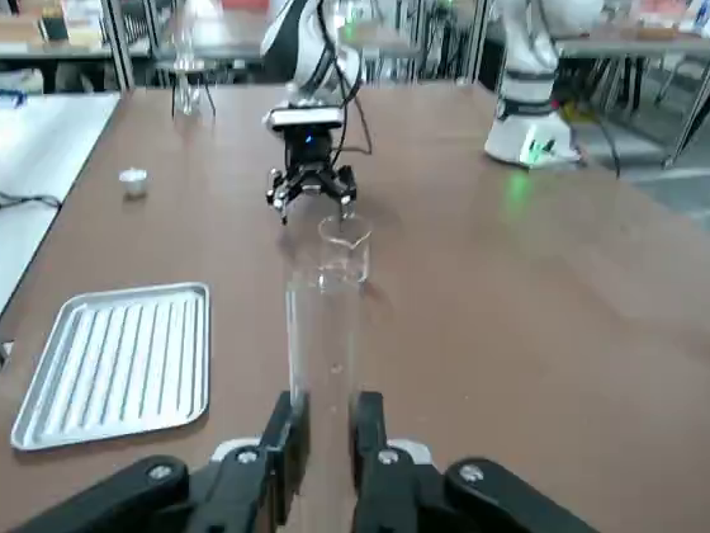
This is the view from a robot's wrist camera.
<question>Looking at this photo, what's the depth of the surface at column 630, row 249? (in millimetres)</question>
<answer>About 870 mm.</answer>
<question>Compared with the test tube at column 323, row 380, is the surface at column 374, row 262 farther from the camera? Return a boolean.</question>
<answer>true</answer>
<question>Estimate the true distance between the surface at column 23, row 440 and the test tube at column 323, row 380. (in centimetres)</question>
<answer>The distance is about 52.6 cm.</answer>
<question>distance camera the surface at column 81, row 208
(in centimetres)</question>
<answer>92.8 cm from the camera.</answer>
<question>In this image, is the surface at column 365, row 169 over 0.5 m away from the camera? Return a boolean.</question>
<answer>true</answer>
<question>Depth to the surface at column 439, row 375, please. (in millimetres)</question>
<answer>Roughly 615 mm from the viewpoint.</answer>
